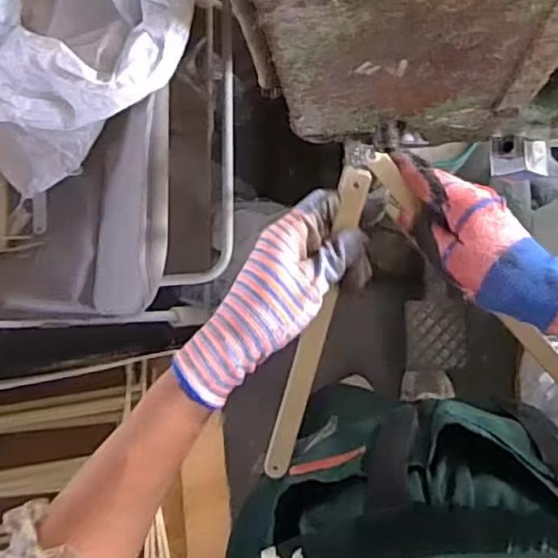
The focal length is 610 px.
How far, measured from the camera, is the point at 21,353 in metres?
2.281

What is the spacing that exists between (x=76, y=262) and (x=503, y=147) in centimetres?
62.8

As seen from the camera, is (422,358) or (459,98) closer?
(459,98)

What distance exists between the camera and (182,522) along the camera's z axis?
1.360 metres

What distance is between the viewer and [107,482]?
41.4 cm

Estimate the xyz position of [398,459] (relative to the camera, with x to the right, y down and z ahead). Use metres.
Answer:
(0.100, 0.144, 0.523)

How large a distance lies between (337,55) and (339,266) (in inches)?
10.09

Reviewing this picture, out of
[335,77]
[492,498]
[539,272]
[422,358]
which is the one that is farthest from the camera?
[422,358]

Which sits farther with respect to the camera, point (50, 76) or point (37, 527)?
point (50, 76)

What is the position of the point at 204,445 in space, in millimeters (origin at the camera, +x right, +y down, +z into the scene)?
(-144, 333, 1387)

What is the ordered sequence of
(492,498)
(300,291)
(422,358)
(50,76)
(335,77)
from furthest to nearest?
(422,358) > (50,76) > (492,498) > (300,291) > (335,77)

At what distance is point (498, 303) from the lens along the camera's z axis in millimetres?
370

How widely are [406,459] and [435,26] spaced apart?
422mm

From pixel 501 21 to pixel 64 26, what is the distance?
637 millimetres

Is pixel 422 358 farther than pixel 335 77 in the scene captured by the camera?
Yes

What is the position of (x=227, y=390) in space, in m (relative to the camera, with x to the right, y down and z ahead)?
(-0.030, 0.068, 0.423)

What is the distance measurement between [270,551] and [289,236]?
201mm

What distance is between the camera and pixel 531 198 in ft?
4.726

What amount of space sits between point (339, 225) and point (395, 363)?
1.109 metres

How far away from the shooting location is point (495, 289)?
369 mm

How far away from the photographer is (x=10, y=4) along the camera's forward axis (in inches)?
26.76

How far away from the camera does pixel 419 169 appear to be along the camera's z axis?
1.367ft

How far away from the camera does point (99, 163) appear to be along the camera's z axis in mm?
790
